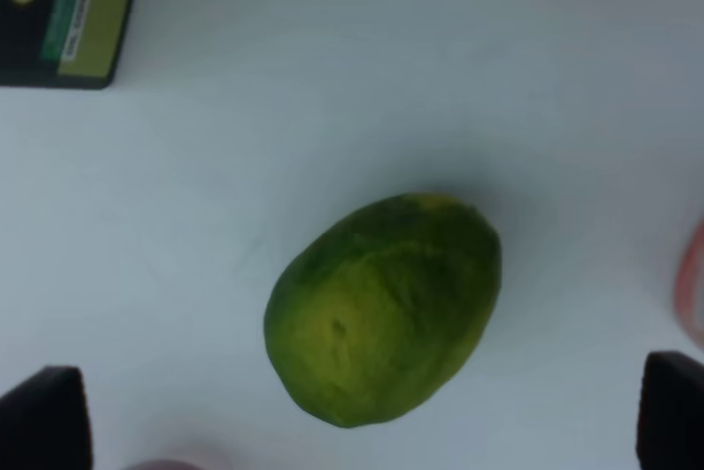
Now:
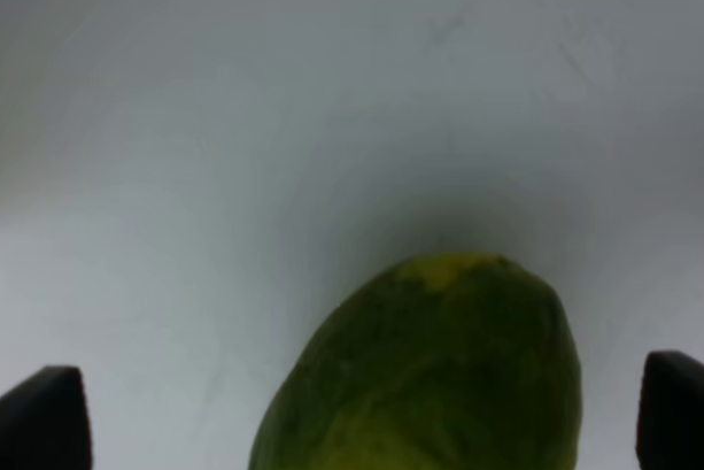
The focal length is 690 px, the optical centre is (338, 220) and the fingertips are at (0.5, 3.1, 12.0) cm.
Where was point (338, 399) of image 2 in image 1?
[347, 252]
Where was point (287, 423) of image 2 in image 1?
[310, 262]
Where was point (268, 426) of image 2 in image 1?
[295, 265]
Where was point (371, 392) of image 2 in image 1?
[369, 253]
